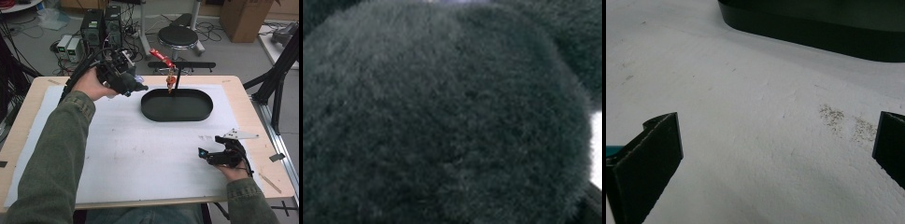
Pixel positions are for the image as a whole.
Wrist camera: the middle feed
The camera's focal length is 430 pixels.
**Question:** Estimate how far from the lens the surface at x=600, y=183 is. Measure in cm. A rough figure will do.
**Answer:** 28 centimeters

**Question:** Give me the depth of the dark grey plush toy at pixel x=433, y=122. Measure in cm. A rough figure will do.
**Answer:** 6 centimeters

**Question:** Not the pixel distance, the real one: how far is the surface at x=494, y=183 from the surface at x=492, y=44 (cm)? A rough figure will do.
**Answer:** 2 centimeters

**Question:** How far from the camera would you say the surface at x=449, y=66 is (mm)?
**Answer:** 61 millimeters

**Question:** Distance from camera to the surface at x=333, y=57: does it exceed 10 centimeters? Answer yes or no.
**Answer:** No

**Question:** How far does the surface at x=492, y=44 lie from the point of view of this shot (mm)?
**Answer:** 64 millimeters

